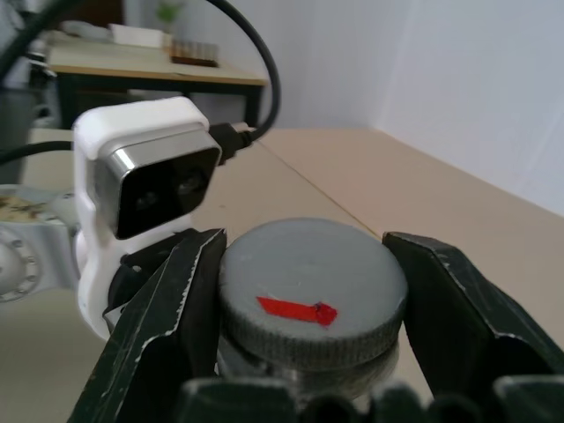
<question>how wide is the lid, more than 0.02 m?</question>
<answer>yes</answer>
